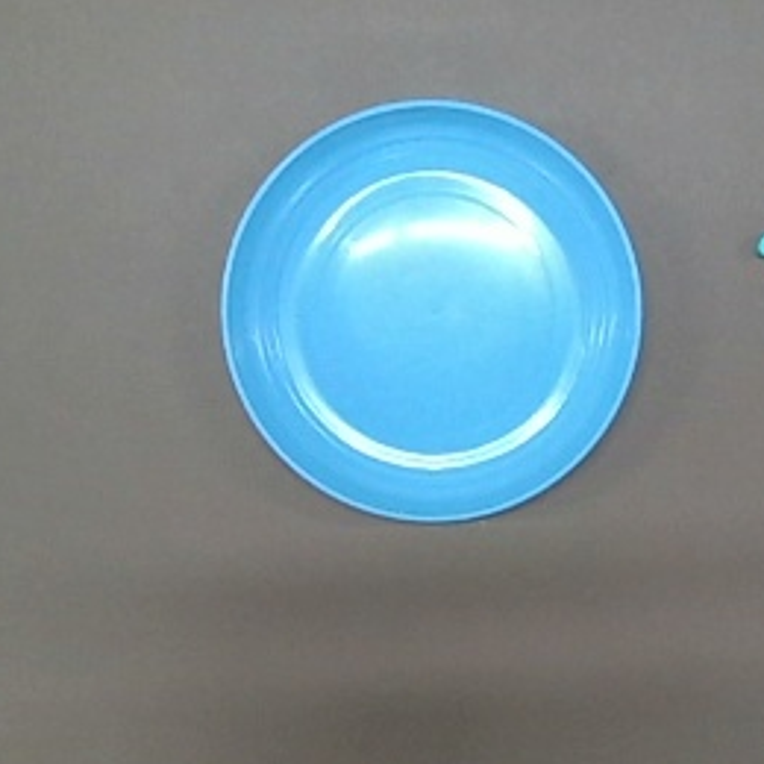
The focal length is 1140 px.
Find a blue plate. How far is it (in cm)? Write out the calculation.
Pixel: (430, 274)
Endpoints: (431, 101), (431, 521)
Apparent span = 521 - 101 = 420 px
Actual span ~ 19.8 cm
Depth = focal length * actual span / apparent span = 1140 * 19.8 / 420 = 53.7 cm
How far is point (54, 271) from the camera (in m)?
0.554
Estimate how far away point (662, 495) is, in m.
0.569
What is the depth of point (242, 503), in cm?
56.7
